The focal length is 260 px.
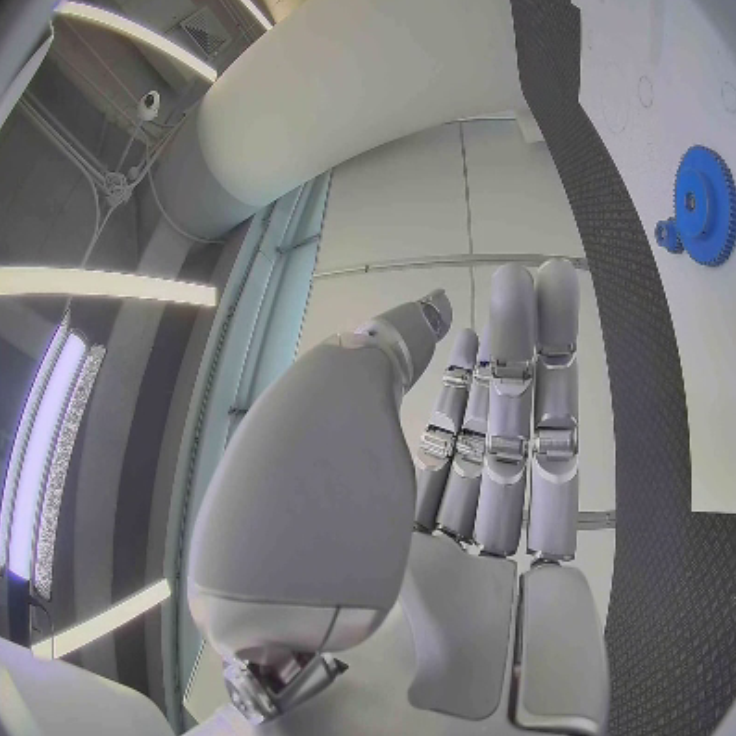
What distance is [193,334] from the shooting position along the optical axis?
1779 mm

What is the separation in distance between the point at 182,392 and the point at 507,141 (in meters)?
2.540

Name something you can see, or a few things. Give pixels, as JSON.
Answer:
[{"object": "blue gear", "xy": [705, 204]}]

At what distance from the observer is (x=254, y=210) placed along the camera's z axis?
155.8 cm

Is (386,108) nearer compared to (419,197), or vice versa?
(386,108)

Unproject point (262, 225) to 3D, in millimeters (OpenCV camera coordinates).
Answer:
(-949, -1023, 2026)

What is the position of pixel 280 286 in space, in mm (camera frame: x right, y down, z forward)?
(-768, -578, 2115)

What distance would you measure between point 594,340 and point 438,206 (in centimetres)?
87.6

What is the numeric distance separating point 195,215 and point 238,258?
448mm

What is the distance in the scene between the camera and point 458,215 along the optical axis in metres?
1.094

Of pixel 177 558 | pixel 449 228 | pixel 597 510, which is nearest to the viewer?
pixel 597 510

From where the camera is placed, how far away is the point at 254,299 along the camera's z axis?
206.5 centimetres

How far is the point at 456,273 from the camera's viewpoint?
3.399 feet

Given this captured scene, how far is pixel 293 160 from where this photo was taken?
1.165m

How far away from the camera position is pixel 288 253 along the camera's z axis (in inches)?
86.09

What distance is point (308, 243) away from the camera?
2.101 meters

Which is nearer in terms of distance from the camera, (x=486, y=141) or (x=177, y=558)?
(x=486, y=141)

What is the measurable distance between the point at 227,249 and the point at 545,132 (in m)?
2.264
